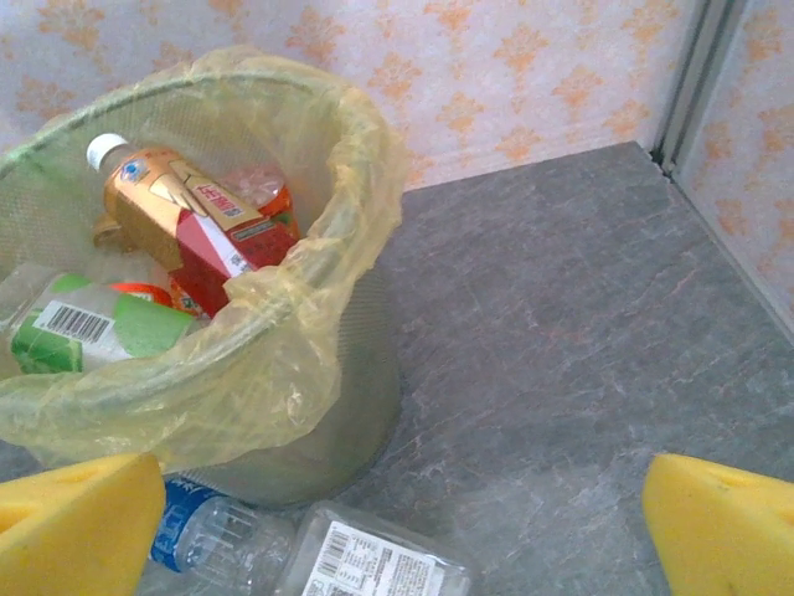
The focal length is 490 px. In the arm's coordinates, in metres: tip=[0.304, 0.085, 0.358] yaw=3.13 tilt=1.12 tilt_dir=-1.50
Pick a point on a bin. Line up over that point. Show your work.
Bin: pixel (360, 410)
Where the gripper would land: below the picture
Gap right in the picture ≈ -0.077 m
Gap up in the picture ≈ 0.126 m
Picture right, in the arm's axes = (cos(yaw), sin(yaw)) = (cos(3.13), sin(3.13)) = (-1.000, 0.012)
Picture up, in the arm's axes = (-sin(yaw), cos(yaw)) = (-0.012, -1.000)
Move = gap right · picture right + gap up · picture up = -0.077 · (-1.000, 0.012) + 0.126 · (-0.012, -1.000) = (0.075, -0.127) m
Target = tip + move = (0.304, 0.085) + (0.075, -0.127) = (0.379, -0.042) m
Distance to move = √(0.075² + (-0.127)²) = 0.147 m
Lined up before the move (within 0.02 m)? 0.147 ≥ 0.02, so no
